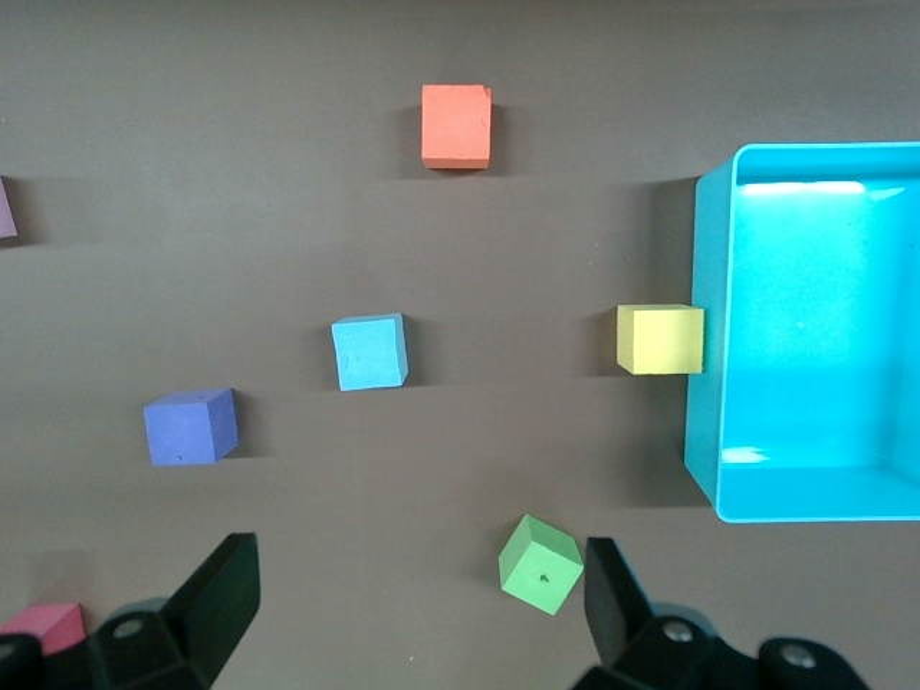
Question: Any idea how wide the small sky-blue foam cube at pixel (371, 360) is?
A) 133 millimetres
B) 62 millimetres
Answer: B

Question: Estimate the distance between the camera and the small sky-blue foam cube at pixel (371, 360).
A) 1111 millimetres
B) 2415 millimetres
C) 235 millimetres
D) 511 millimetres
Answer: D

